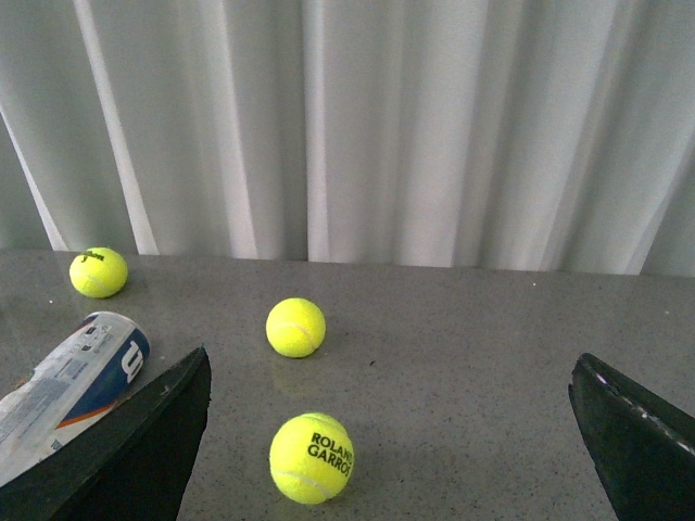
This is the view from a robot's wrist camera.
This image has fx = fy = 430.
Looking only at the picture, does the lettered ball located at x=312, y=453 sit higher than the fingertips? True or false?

False.

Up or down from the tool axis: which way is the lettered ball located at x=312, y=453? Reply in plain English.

In the gripper's frame, the vertical direction toward the lettered ball located at x=312, y=453 is down.

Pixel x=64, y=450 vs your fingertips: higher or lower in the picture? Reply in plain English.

Pixel x=64, y=450 is lower in the picture.

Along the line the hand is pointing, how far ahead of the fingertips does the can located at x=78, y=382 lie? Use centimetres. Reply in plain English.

Counting only the direction the gripper points, the can located at x=78, y=382 is ahead of the jaw tips by 19.5 centimetres.

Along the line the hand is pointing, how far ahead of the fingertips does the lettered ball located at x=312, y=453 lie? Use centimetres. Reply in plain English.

Counting only the direction the gripper points, the lettered ball located at x=312, y=453 is ahead of the jaw tips by 12.7 centimetres.

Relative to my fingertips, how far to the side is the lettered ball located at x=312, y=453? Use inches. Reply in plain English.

The sideways correction needed to align the end effector with the lettered ball located at x=312, y=453 is 1.4 inches left.

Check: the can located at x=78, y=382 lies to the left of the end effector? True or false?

True.

